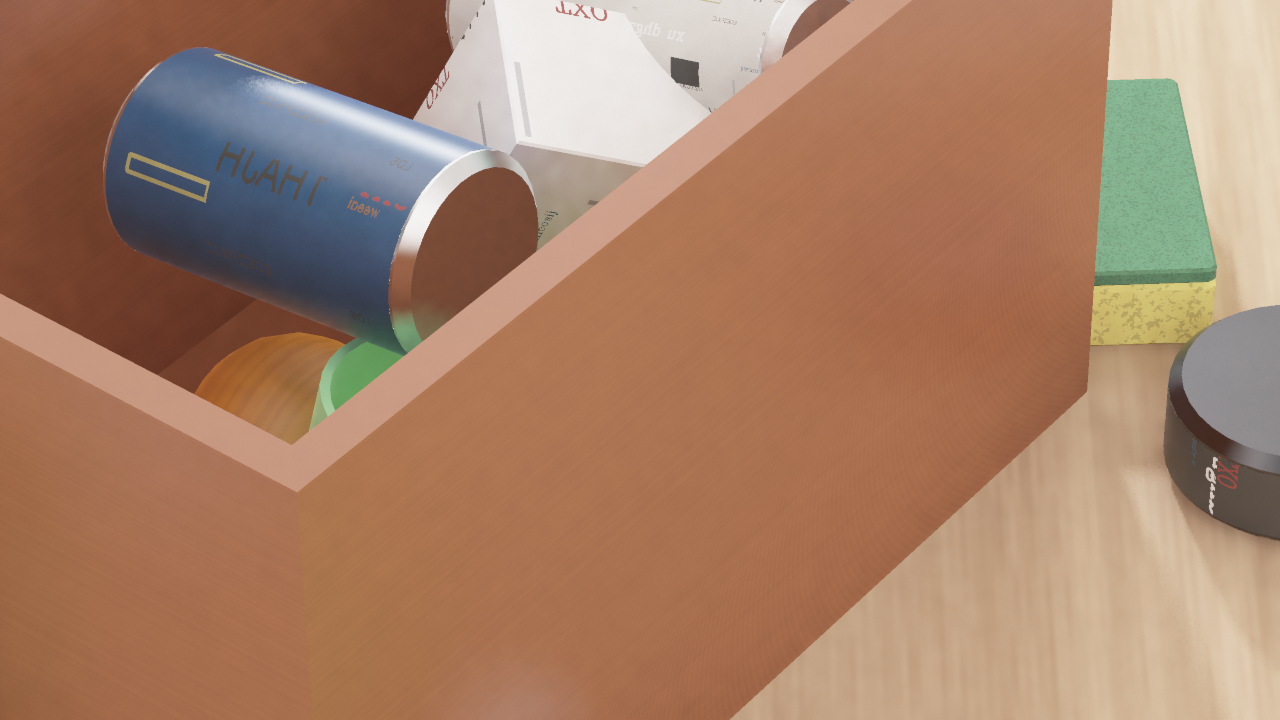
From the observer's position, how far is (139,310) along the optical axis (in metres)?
1.62

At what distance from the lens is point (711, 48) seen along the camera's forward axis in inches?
59.90

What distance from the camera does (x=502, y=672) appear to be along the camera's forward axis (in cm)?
138.9

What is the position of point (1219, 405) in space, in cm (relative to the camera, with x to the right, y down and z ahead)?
(18.3, 1.4, 157.5)

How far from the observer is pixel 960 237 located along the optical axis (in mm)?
1514

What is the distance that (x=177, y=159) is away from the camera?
1.47 metres

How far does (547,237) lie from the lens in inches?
60.06

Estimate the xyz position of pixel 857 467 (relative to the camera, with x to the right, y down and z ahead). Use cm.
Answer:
(6.6, 3.3, 151.9)

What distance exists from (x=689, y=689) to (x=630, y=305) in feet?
0.55

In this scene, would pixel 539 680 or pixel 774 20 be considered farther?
pixel 774 20

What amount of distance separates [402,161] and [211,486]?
0.18m

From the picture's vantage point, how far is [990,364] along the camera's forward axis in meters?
1.57

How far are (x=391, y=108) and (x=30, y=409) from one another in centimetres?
39.0

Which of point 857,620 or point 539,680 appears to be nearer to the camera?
point 539,680

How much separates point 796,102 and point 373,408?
177 mm

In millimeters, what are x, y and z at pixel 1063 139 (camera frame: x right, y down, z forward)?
(132, -68, 1545)

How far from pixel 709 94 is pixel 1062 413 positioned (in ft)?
0.60

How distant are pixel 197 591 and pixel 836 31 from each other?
0.25 meters

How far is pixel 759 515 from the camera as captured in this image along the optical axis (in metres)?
1.48

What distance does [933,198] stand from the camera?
1.49 meters

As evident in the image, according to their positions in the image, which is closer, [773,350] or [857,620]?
[773,350]
